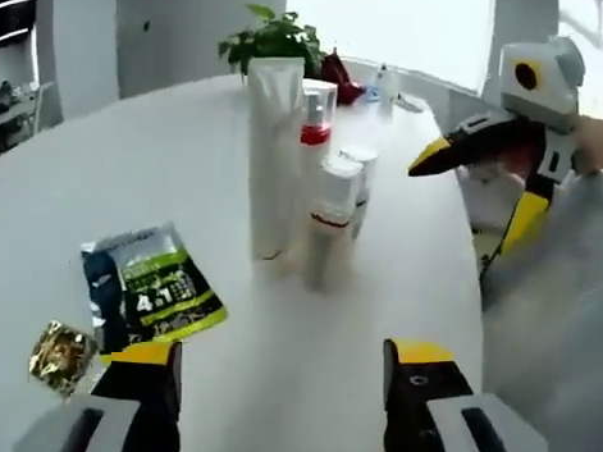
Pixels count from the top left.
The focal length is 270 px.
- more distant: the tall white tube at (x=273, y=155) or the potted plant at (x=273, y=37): the potted plant
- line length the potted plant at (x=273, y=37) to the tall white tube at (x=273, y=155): 80 cm
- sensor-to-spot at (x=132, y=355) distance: 8 cm
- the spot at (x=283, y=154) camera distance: 18 cm
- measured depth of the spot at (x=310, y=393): 17 cm
